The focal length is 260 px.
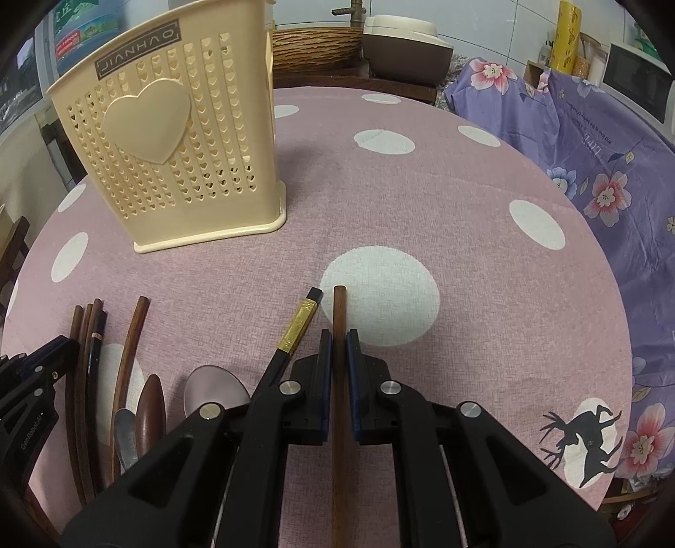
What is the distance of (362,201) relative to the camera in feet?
0.653

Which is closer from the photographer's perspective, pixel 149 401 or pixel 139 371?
pixel 149 401

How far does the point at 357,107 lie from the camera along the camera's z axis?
13.66 inches

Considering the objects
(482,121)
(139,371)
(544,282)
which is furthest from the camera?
(482,121)

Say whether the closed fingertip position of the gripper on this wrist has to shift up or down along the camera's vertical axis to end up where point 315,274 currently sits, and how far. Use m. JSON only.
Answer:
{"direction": "up", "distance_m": 0.035}

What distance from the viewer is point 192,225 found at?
16.0cm

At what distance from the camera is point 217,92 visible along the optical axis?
93 mm

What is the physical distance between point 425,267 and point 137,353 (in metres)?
0.192

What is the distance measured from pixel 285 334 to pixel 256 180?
9.2 cm

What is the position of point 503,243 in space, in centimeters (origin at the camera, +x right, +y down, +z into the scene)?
(13.3, -2.3, 17.6)

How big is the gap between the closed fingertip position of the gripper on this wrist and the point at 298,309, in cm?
2.9

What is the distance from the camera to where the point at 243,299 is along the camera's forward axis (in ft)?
0.475

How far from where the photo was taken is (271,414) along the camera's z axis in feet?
0.201

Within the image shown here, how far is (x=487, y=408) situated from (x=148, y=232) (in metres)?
0.247

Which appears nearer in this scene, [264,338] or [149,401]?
[149,401]

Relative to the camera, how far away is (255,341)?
13.0 centimetres

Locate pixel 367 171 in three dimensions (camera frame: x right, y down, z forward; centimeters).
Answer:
(2.7, -9.3, 22.6)

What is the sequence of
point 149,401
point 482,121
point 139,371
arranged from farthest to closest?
point 482,121
point 139,371
point 149,401

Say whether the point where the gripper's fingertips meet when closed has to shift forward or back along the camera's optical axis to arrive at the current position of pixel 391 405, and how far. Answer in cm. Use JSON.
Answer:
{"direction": "back", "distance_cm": 6.2}

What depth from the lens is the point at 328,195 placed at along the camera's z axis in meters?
0.202

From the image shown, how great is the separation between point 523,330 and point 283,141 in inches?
11.53

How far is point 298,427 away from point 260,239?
0.447 feet

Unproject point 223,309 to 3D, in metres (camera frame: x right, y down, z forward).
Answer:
(-0.067, 0.022, 0.140)

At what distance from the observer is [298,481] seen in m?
0.088

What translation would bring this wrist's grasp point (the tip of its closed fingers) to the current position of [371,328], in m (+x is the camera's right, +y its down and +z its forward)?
(0.016, -0.006, 0.006)

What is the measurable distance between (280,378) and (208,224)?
11.6cm

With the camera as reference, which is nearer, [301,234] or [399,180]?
[301,234]
